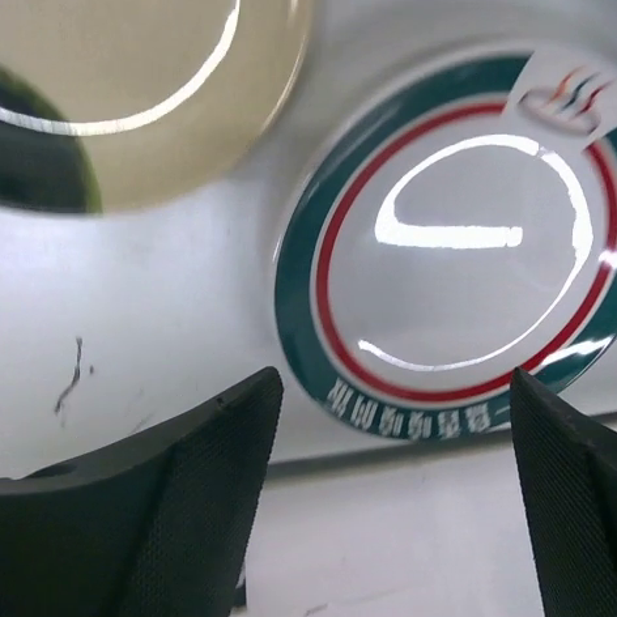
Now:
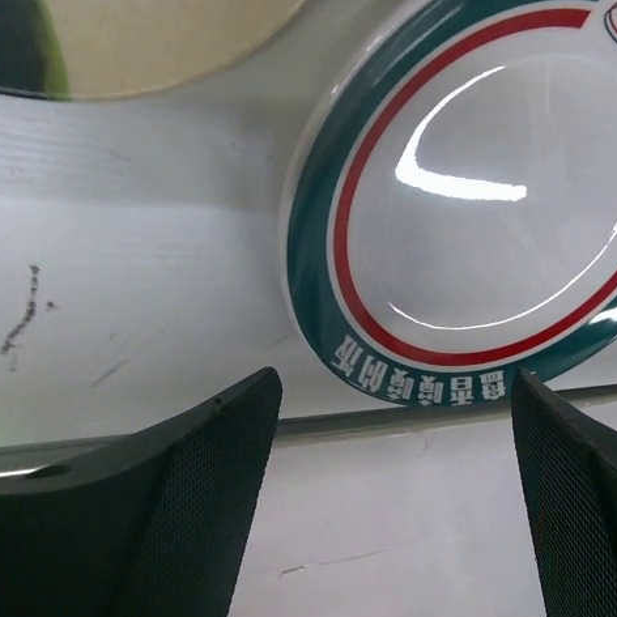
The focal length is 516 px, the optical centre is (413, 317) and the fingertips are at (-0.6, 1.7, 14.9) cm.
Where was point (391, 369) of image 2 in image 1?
[381, 408]
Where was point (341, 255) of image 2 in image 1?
[324, 308]
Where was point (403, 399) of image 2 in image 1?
[393, 435]
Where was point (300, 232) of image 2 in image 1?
[285, 282]
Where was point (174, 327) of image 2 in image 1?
[191, 381]
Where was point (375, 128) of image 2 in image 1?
[345, 200]
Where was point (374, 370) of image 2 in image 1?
[365, 410]
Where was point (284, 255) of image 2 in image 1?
[272, 302]
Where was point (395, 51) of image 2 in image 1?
[349, 143]
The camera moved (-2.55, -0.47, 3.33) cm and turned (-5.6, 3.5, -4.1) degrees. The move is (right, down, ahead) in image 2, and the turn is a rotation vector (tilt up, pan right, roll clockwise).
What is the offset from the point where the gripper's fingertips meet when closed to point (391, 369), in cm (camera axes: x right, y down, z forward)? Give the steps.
Match in image 1: (381, 408)
Lens distortion: small
Without the rotation = (381, 408) rotated by (5.6, -3.5, 4.1) degrees = (345, 354)
Parallax in x = 345 - 391 = -46 px
Pixels from centre = 345 - 413 = -68 px
Depth = (focal length * move right - pixels from centre * move ahead) / parallax = (516 * (-2.55) - (-68) * 3.33) / (-46) = (-1315.8 - (-226.44)) / (-46) = -1089.36 / (-46) = 23.7 cm
Right of the camera = (x - centre x) * depth / focal length = (391 - 413) * 23.7 / 516 = -1.0 cm
Down from the camera = (y - centre y) * depth / focal length = (369 - 317) * 23.7 / 516 = 2.4 cm
Offset = (right, down, depth) - fingertips = (-1.0, 2.4, 23.7) - (-0.6, 1.7, 14.9) = (-0.4, 0.7, 8.8) cm
Between the fingers? no
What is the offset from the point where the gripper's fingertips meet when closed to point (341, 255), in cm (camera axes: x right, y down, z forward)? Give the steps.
Match in image 1: (324, 308)
Lens distortion: small
Without the rotation = (324, 308) rotated by (5.6, -3.5, 4.1) degrees = (293, 249)
Parallax in x = 293 - 341 = -48 px
Pixels from centre = 293 - 413 = -120 px
Depth = (focal length * move right - pixels from centre * move ahead) / parallax = (516 * (-2.55) - (-120) * 3.33) / (-48) = (-1315.8 - (-399.6)) / (-48) = -916.2 / (-48) = 19.1 cm
Right of the camera = (x - centre x) * depth / focal length = (341 - 413) * 19.1 / 516 = -2.7 cm
Down from the camera = (y - centre y) * depth / focal length = (255 - 317) * 19.1 / 516 = -2.3 cm
Offset = (right, down, depth) - fingertips = (-2.7, -2.3, 19.1) - (-0.6, 1.7, 14.9) = (-2.1, -4.0, 4.2) cm
Between the fingers? no
